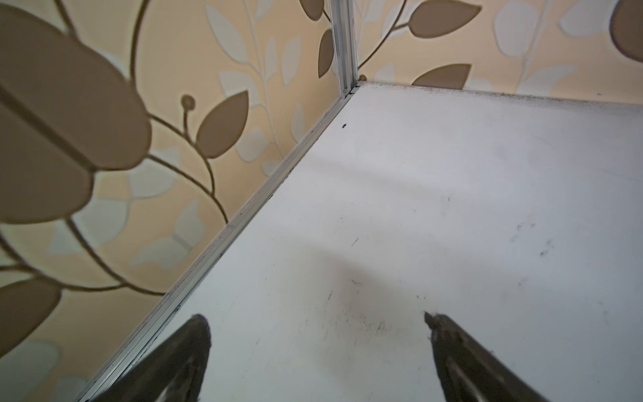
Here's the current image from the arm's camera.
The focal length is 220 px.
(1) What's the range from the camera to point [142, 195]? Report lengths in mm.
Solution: 262 millimeters
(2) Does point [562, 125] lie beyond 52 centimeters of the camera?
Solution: No
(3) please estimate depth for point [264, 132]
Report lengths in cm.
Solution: 39 centimeters
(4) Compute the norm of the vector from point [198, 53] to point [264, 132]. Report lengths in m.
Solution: 0.14 meters
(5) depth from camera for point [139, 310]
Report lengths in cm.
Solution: 30 centimeters
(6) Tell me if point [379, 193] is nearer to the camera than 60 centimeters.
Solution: Yes
